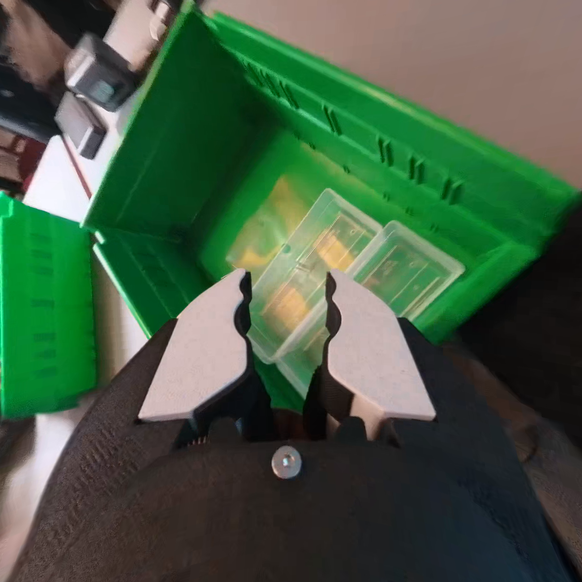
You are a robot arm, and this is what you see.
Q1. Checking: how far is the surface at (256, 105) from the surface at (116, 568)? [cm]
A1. Around 32.9 centimeters

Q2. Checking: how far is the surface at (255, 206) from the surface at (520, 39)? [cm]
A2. Around 24.3 centimeters

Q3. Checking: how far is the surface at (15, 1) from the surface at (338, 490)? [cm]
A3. Around 461.2 centimeters

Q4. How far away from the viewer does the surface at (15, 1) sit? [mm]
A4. Around 2412 millimeters

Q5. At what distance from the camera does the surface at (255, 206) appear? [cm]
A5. Around 27.5 centimeters

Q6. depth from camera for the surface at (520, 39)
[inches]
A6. Around 7.1 inches

